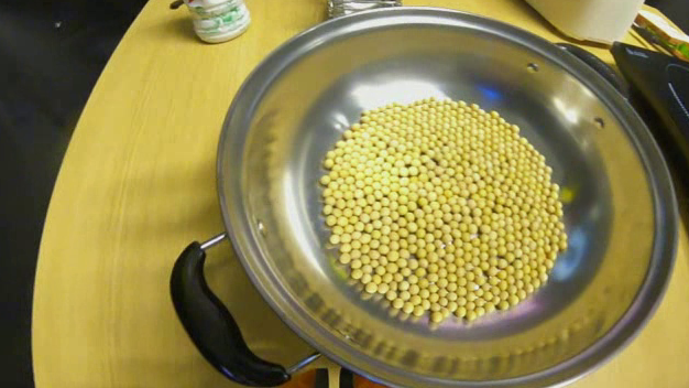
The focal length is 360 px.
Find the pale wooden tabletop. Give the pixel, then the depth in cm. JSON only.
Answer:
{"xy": [126, 172], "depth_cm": 25.4}

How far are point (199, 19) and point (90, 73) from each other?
0.482 meters

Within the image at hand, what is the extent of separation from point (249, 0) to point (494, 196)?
0.411m

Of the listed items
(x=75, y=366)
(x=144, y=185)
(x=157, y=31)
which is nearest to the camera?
(x=75, y=366)

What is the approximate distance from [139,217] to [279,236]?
0.433ft

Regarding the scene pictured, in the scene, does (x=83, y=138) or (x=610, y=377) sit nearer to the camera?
(x=610, y=377)

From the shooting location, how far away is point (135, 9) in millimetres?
513

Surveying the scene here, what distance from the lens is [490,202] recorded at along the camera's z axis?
22.1 cm

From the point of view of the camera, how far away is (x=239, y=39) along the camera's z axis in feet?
1.135

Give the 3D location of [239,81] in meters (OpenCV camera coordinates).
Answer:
(-0.098, -0.121, 0.310)

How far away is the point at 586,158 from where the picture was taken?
0.729 ft

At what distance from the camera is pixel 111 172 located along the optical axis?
25.4cm

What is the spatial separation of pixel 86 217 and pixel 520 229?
0.322 meters

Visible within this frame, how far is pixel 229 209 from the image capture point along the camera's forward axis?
0.477 ft

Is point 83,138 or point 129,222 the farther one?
point 83,138

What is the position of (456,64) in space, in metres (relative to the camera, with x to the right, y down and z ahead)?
(0.084, -0.112, 0.245)

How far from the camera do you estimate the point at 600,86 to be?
0.205 metres

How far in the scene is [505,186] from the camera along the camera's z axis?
0.226 meters
